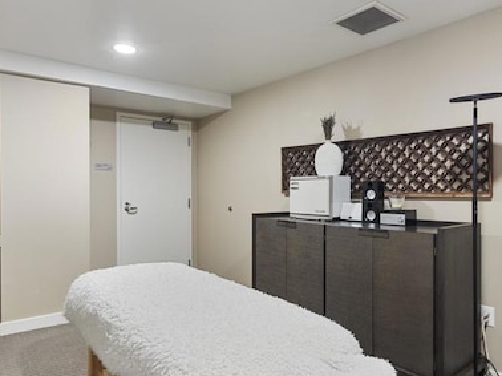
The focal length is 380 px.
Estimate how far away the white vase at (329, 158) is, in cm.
312.9
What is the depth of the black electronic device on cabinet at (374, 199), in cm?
267.8
